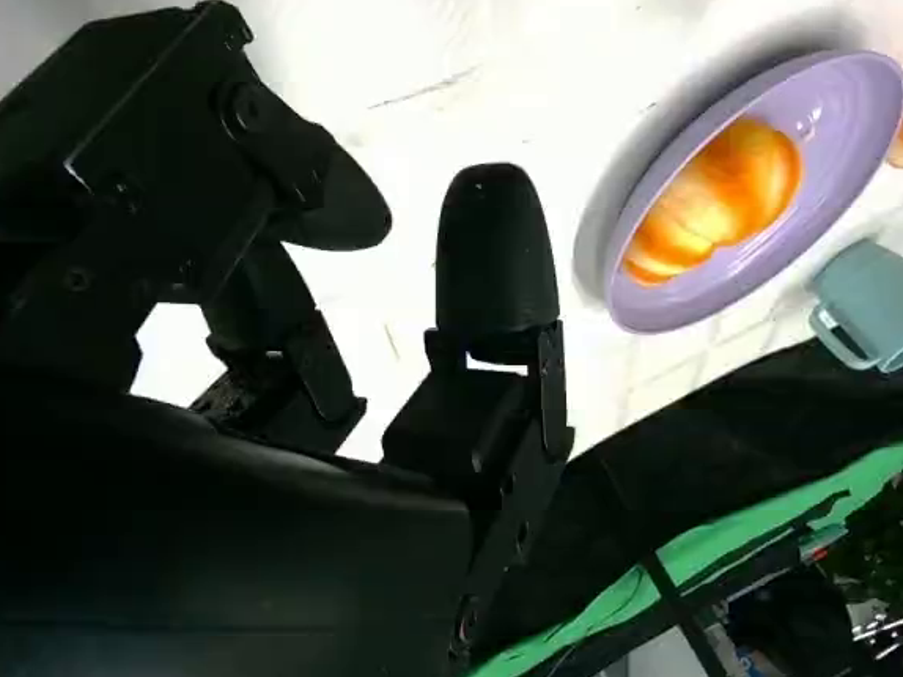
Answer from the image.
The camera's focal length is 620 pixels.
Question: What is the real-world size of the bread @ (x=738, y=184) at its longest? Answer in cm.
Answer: It comes to about 10.5 centimeters.

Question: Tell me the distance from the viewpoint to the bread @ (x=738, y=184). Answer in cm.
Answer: It's roughly 29.8 centimeters from the lens.

